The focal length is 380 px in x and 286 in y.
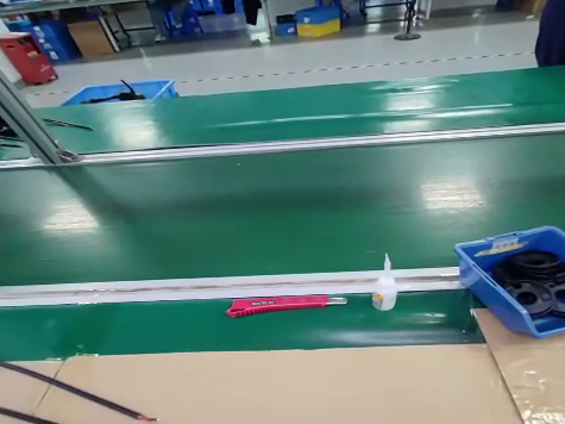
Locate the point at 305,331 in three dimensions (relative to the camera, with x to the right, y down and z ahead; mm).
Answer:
(25, 168, 381)

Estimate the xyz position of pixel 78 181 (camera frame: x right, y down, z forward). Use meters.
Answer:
(-0.438, -0.082, 0.866)

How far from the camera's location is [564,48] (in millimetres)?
1064

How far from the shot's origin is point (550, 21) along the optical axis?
3.512ft

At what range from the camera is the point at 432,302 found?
39.0 centimetres

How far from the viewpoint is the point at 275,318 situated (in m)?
0.399

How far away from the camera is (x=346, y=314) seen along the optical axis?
15.51 inches

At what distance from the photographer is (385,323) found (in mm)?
376

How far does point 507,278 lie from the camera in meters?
0.369

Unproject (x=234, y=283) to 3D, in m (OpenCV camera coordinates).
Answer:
(-0.056, 0.118, 0.452)

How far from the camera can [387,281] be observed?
0.359 meters

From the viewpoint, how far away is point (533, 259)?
1.247 ft
